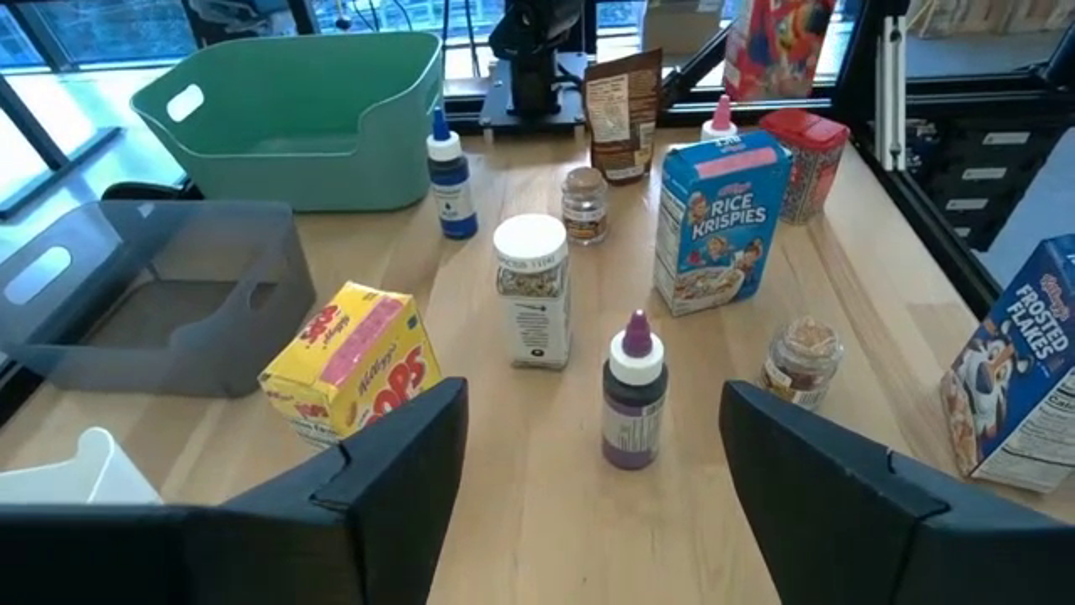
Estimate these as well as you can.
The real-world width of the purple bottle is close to 34 mm.
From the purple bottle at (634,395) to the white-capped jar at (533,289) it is 96 mm.
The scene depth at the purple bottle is 286 mm.
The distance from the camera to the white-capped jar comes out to 340 mm.
